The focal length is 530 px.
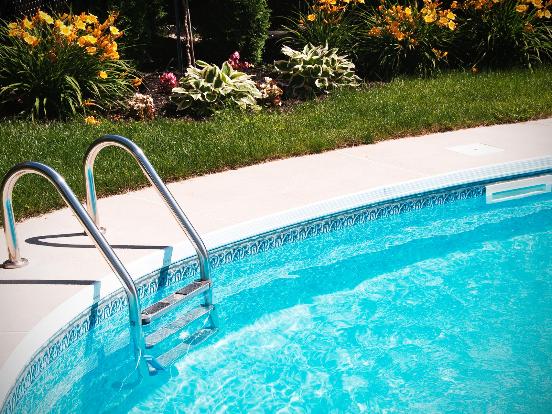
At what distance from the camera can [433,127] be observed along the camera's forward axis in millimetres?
6476

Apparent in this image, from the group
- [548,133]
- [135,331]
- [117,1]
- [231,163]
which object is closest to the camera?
[135,331]

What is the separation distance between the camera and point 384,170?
16.7 ft

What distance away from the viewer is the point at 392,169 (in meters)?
5.11

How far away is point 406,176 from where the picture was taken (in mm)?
4911

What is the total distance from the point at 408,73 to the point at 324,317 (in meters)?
6.38

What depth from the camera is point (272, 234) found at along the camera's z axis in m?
4.08

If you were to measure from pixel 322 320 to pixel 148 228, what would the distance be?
1.44m

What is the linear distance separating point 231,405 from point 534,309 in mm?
2185

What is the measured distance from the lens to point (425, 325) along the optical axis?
3500 mm

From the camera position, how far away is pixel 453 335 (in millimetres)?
3400

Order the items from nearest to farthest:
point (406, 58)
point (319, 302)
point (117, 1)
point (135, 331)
point (135, 331) → point (319, 302) → point (117, 1) → point (406, 58)

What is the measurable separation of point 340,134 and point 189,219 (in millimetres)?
2591

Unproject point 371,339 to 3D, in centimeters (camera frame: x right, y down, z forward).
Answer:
(60, 83, 337)

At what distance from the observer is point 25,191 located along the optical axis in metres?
4.34

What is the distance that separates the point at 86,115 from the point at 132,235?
330 cm

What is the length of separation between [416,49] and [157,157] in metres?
5.47

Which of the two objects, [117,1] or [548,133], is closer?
[548,133]

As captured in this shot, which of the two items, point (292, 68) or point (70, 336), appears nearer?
point (70, 336)

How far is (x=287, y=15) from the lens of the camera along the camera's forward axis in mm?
11784

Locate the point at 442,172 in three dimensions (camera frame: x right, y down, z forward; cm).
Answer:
(155, -32, 499)

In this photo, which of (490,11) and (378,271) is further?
(490,11)

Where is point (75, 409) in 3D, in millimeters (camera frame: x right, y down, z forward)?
(-1003, 1012, 2664)
